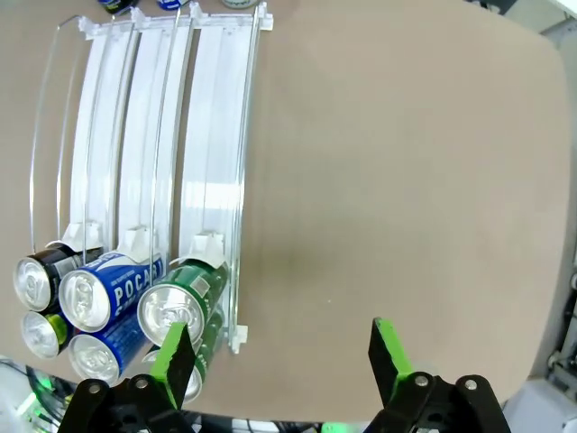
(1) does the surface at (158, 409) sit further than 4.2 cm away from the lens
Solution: Yep
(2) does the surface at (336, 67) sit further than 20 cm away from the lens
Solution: Yep
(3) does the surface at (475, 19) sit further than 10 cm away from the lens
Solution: Yep
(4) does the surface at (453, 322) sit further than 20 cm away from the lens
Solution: Yep
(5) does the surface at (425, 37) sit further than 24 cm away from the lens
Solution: Yep
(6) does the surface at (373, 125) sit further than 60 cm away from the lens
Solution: Nope
